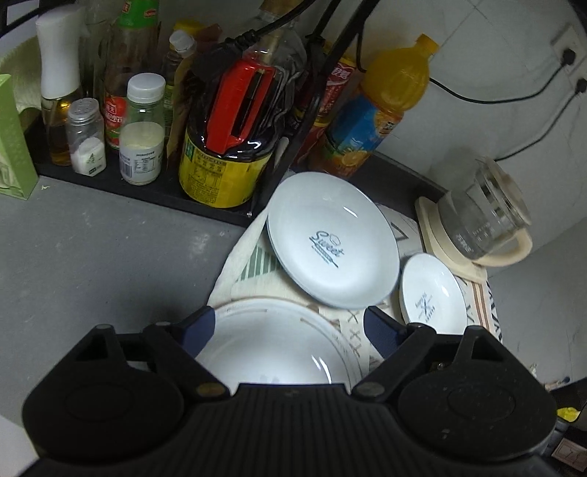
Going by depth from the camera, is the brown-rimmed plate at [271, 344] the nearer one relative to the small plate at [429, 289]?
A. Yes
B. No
A

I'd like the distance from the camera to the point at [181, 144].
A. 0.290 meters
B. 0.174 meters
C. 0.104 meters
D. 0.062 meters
A

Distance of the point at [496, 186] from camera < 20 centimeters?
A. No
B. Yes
A

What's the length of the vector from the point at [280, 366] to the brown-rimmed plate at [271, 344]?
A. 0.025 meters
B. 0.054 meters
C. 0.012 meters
A

